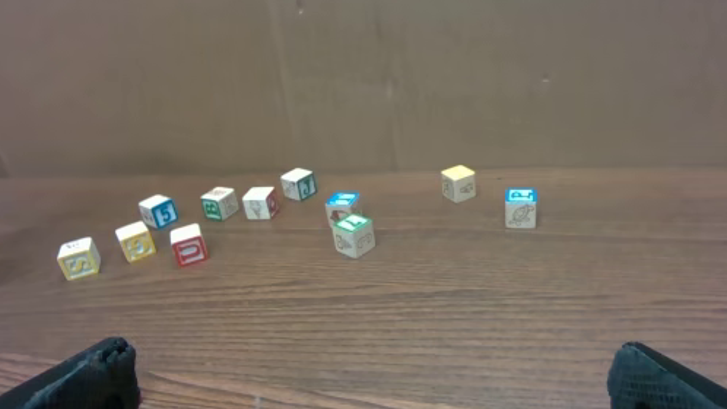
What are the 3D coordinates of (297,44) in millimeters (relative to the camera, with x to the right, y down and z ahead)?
(-86, -209, 616)

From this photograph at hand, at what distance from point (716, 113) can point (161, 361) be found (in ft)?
1.998

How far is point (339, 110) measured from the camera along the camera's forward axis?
2.106 ft

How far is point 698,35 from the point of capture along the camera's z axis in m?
0.476

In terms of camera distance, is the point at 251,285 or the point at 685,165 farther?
the point at 685,165

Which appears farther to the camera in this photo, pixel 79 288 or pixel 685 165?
pixel 685 165

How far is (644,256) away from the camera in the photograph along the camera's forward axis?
0.405m

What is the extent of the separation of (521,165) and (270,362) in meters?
0.401

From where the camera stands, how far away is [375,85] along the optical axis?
0.608m

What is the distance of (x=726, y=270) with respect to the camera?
1.219 feet

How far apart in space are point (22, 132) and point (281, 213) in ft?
2.005

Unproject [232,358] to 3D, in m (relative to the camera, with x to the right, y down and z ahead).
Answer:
(-0.100, 0.118, 0.372)

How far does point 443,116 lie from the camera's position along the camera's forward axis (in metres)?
0.601

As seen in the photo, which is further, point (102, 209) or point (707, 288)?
point (102, 209)

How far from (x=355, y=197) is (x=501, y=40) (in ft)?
0.818

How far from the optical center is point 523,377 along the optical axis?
313 mm

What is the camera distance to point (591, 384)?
0.298 metres

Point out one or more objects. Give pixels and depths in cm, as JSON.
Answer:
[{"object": "brown cardboard wall", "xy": [535, 47], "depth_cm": 53.0}]
